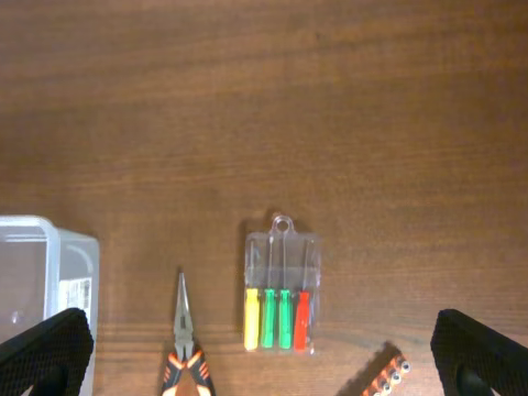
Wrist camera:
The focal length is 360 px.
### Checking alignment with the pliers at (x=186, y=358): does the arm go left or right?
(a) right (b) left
b

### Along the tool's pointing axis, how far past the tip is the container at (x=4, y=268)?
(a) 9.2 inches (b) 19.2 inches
a

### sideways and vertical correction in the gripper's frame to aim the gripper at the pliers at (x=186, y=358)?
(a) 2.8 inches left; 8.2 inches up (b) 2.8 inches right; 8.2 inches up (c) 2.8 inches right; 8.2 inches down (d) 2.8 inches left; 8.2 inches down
d

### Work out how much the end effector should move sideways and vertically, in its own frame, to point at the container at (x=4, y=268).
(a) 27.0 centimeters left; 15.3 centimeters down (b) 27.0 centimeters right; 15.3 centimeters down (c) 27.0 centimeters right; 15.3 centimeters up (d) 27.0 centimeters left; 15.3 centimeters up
a

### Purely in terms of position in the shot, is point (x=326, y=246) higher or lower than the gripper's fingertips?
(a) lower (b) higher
b

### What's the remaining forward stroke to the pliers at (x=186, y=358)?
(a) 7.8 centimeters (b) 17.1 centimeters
b

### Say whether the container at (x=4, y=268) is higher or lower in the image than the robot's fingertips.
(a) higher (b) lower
a

